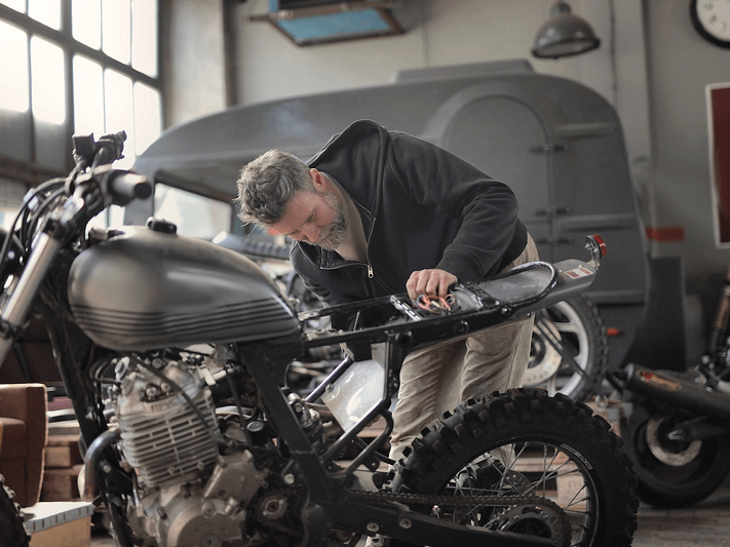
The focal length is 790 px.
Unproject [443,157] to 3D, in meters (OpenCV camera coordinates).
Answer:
(0.19, -0.28, 1.92)

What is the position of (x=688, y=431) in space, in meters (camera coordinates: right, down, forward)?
(1.39, 0.68, 3.41)

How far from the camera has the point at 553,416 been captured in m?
1.62

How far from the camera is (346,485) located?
1.55 meters

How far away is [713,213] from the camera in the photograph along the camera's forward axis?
285 inches

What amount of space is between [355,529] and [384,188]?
802 mm

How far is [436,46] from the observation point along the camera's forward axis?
8.18 metres

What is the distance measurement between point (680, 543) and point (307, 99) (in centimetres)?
322

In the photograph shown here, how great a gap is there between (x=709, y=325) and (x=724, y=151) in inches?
63.5

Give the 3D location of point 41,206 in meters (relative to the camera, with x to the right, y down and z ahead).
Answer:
(-0.60, -0.12, 1.46)

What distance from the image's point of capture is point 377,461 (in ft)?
5.72

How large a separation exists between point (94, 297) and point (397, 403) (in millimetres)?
1052

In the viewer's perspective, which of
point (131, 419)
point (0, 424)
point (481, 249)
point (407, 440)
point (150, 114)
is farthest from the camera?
point (150, 114)

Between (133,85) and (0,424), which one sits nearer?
(0,424)

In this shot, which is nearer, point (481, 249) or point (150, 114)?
point (481, 249)

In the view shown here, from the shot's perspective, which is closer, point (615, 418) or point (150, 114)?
point (615, 418)

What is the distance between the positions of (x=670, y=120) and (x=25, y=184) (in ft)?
18.8

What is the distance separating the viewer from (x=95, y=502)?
5.59 feet

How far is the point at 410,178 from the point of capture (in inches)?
75.2

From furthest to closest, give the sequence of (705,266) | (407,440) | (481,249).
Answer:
(705,266)
(407,440)
(481,249)

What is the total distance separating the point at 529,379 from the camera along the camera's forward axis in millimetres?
4033

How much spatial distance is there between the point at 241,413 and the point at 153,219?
41 cm

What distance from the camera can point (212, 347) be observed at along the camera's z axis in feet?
5.02
